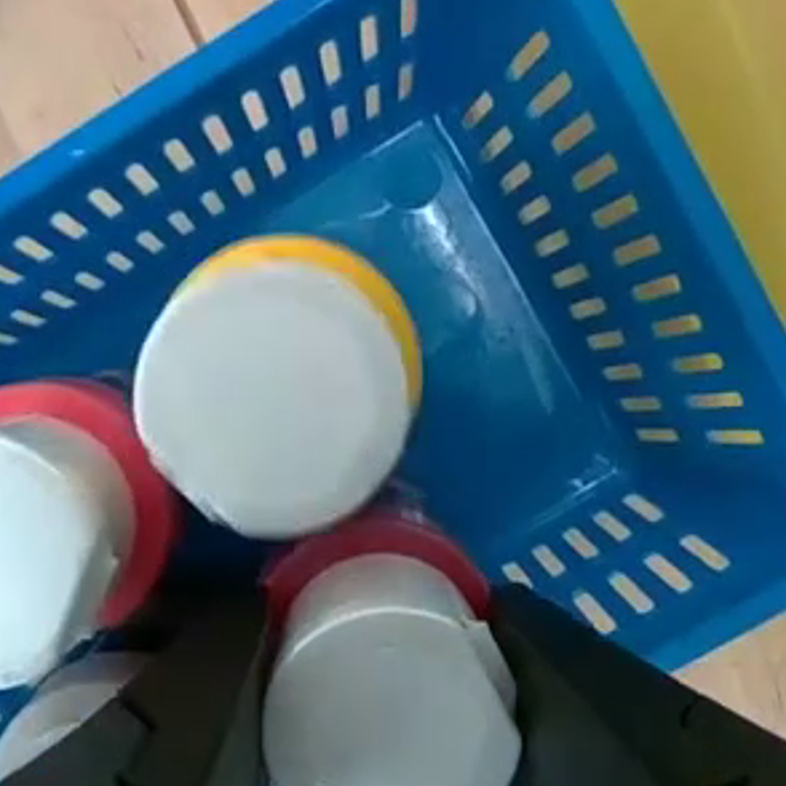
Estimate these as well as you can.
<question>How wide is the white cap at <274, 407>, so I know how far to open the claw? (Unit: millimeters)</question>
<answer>The white cap at <274, 407>: about 27 millimeters.</answer>
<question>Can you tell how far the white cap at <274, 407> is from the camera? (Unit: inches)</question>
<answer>About 3.3 inches.</answer>
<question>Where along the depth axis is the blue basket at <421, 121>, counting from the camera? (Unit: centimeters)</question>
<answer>Maybe 17.2 centimeters.</answer>
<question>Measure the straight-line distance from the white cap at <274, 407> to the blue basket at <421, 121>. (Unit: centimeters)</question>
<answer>Approximately 11.3 centimeters.</answer>
